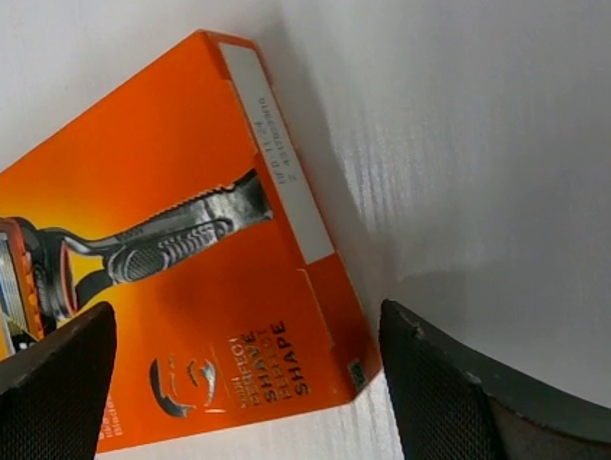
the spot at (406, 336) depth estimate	13 centimetres.
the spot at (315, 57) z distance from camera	15 centimetres.
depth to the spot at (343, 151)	15 centimetres.
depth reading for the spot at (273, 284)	14 centimetres.
